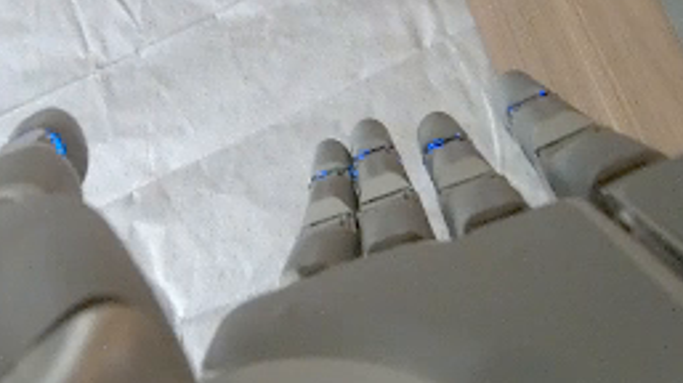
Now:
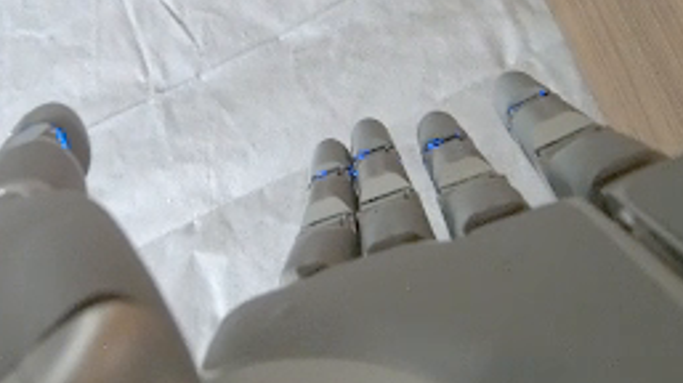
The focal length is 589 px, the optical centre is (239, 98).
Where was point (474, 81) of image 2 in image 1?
[395, 62]
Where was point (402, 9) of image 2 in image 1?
out of view
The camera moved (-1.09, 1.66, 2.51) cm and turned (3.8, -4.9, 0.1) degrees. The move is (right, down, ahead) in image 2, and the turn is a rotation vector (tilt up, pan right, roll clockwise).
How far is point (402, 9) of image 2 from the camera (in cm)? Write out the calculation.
In image 1: out of view, so can't triangulate
Depth ≈ 50.7 cm
